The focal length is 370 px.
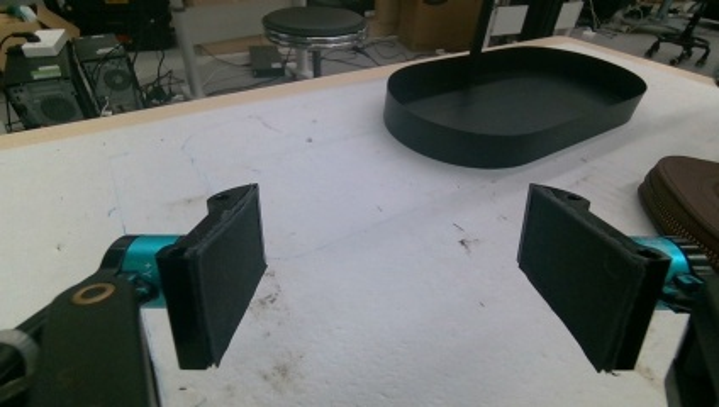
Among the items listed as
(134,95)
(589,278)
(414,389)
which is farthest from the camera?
(134,95)

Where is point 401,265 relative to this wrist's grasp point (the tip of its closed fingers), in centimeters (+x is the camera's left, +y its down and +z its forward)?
(-1.4, 2.8, 9.6)

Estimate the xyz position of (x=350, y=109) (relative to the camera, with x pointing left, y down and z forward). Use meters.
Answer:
(0.010, -0.094, 0.365)

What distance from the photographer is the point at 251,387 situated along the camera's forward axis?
0.153 m

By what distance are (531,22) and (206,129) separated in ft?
4.722

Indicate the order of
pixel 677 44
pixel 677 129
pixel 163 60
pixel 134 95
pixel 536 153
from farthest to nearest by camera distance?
1. pixel 677 44
2. pixel 163 60
3. pixel 134 95
4. pixel 677 129
5. pixel 536 153

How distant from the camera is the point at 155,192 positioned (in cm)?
24.8

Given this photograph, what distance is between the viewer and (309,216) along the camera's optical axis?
23.8 centimetres

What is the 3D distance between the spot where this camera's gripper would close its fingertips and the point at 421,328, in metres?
0.086

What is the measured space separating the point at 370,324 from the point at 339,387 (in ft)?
0.110

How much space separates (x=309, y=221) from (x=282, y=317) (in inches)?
2.79

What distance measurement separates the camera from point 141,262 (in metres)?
0.074

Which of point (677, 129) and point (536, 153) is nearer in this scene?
point (536, 153)

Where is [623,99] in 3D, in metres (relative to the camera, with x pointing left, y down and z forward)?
(-0.288, -0.114, 0.399)

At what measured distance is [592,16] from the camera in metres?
3.111

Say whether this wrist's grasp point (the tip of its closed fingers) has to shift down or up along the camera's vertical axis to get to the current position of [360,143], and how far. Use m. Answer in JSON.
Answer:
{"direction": "up", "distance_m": 0.059}

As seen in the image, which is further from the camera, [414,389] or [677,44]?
[677,44]

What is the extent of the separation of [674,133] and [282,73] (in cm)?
199.0

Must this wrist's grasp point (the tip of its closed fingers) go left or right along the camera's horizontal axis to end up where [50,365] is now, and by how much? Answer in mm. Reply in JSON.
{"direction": "left", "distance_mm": 49}

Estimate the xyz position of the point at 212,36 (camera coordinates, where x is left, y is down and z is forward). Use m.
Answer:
(0.659, -0.750, 1.640)

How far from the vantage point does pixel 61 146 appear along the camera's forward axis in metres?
0.287

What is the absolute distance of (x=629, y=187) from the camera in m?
0.283

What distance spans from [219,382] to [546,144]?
28.8cm

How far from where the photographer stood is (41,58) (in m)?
1.180

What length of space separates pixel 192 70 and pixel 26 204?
5.182 ft

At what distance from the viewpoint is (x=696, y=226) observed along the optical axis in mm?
213
